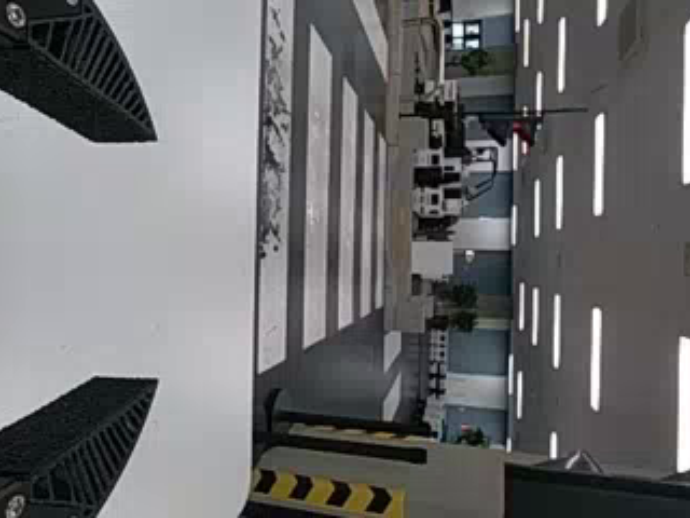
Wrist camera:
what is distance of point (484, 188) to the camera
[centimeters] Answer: about 1237.4 cm
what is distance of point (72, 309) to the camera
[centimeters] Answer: about 33.7 cm
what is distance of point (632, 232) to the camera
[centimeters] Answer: about 481.2 cm
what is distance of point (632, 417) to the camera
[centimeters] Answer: about 464.0 cm
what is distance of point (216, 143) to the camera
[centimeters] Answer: about 53.4 cm
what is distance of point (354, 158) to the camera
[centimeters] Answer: about 458.2 cm
